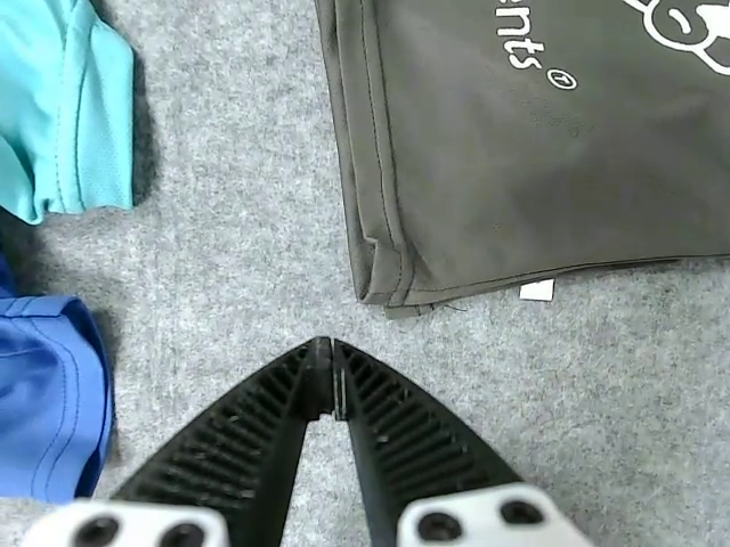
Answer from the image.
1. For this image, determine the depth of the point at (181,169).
About 22.1 centimetres
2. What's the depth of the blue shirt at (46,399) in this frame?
About 22.5 centimetres
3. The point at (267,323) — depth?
About 22.7 centimetres
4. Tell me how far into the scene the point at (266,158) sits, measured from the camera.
About 22.0 centimetres
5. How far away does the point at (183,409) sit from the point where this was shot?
About 23.2 centimetres
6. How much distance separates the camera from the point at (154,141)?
About 22.0 centimetres
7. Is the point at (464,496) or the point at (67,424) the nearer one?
The point at (464,496)
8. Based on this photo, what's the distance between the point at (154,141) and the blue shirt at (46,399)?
About 12.1 centimetres
